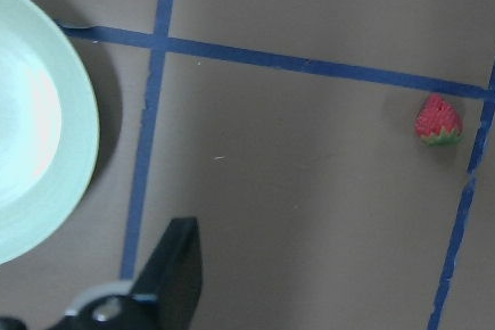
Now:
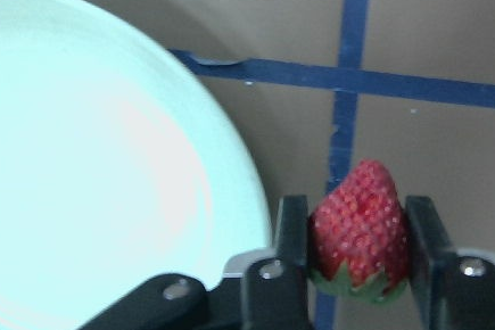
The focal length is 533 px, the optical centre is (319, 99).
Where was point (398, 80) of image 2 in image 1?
[190, 44]
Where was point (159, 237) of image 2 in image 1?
[26, 145]
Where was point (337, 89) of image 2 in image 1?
[152, 48]
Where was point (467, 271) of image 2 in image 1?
on the gripper
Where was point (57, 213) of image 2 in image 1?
out of view
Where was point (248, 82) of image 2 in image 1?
[95, 41]
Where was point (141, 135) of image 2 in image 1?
[20, 72]
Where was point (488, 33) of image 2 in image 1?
[242, 18]
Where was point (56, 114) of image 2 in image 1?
out of view
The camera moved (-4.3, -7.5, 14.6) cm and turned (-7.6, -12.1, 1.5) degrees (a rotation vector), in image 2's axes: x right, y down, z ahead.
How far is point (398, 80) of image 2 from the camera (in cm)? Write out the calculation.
In image 1: (190, 44)
Lens distortion: small
Corrected for the turn = (190, 44) rotated by (7.6, 12.1, -1.5) degrees = (301, -25)
Shift in y = -25 − 80 = -105 px
Pixels from centre = -25 − 99 = -124 px
Depth = (focal length × move down − pixels from centre × move ahead) ÷ shift = (533 × (-7.5) − (-124) × 14.6) ÷ (-105) = (-3997.5 − (-1810.4)) ÷ (-105) = -2187.1 ÷ (-105) = 20.8 cm
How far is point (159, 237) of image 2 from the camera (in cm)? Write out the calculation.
In image 1: (26, 145)
Lens distortion: small
Corrected for the turn = (26, 145) rotated by (7.6, 12.1, -1.5) degrees = (160, 79)
Shift in y = 79 − 237 = -158 px
Pixels from centre = 79 − 99 = -20 px
Depth = (focal length × move down − pixels from centre × move ahead) ÷ shift = (533 × (-7.5) − (-20) × 14.6) ÷ (-158) = (-3997.5 − (-292)) ÷ (-158) = -3705.5 ÷ (-158) = 23.5 cm
